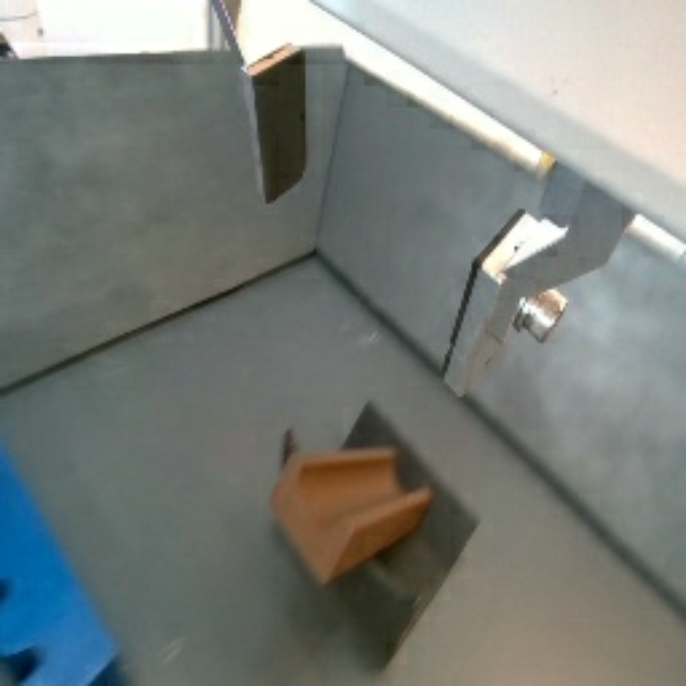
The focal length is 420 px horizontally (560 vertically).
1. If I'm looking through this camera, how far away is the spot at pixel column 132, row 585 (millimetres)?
About 290 millimetres
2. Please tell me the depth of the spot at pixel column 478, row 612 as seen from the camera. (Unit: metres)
About 0.322 metres
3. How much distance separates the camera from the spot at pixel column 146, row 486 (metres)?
About 0.336 metres
